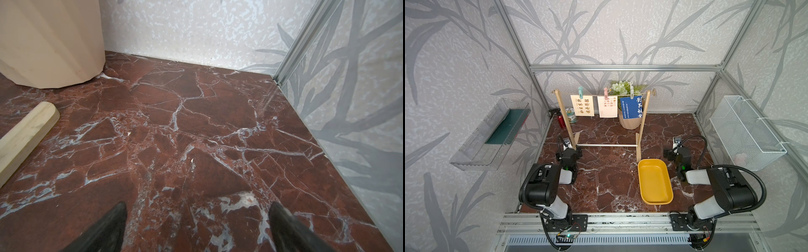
How far left/right, up/down and in/out from the fingertips is the ribbed flowerpot near (47,41) (metres)? Format: JSON Use signs: + is right and up and forward.
Answer:
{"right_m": -0.204, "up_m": 0.099, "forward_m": 0.154}
